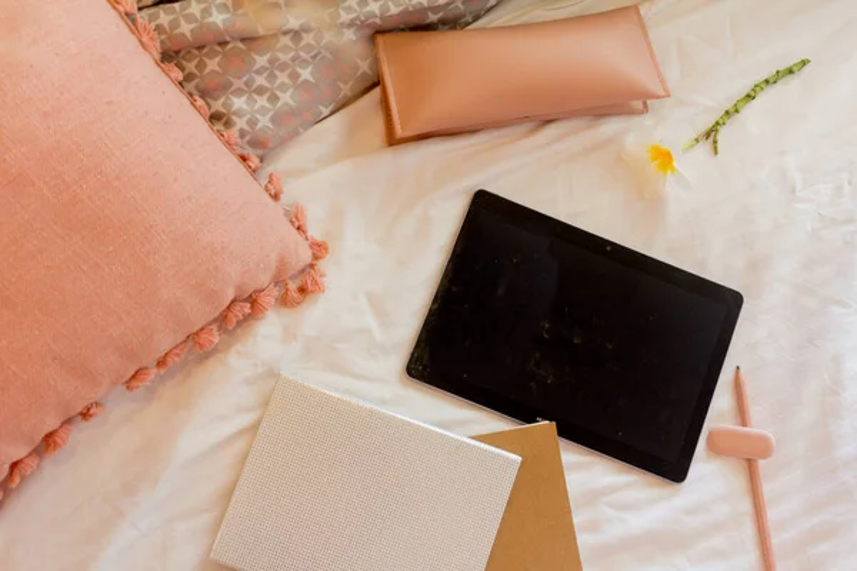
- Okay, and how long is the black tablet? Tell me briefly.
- Best guess, 244 millimetres.
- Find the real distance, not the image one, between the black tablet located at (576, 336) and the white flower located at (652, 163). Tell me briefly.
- About 165 millimetres apart.
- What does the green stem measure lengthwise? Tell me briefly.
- Estimated 133 millimetres.
